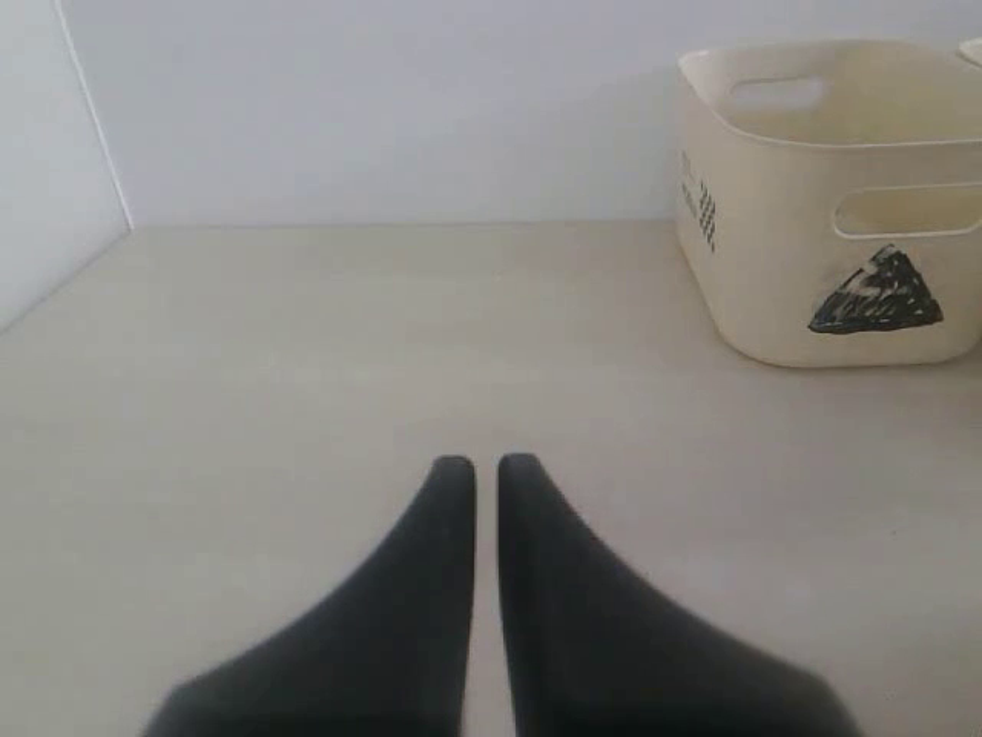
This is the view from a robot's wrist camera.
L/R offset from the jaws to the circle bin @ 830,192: right: 16.9 cm
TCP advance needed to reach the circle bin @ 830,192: 27.8 cm
